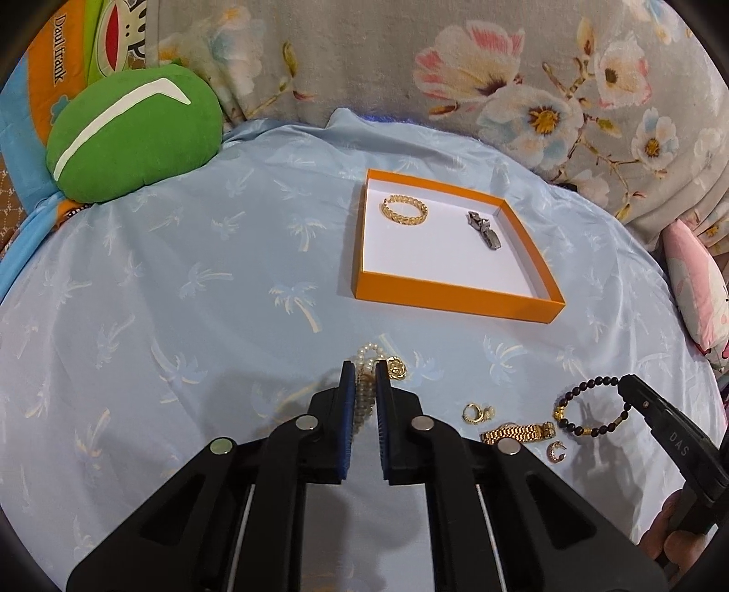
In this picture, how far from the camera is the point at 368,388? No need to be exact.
It's roughly 0.14 meters from the lens.

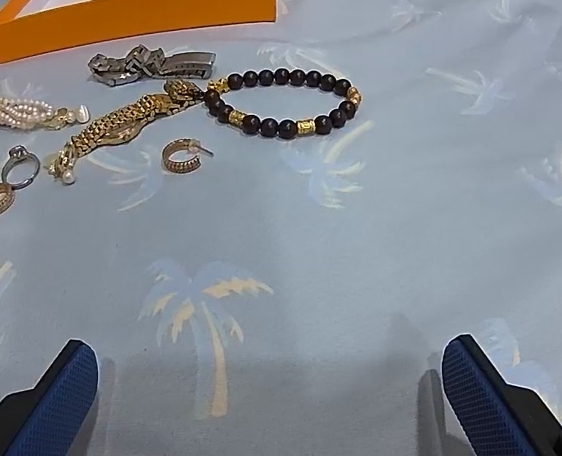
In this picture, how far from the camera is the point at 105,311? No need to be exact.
It's roughly 0.14 meters from the lens.

